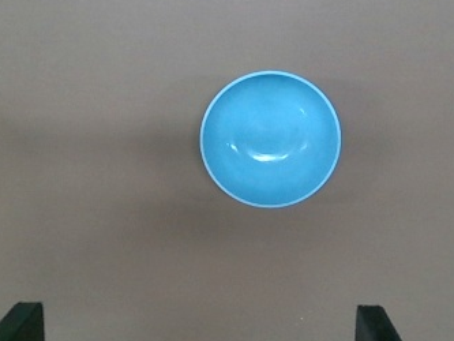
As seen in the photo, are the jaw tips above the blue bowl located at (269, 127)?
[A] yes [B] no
[B]
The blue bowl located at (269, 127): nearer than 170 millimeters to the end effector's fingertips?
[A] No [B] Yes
[A]
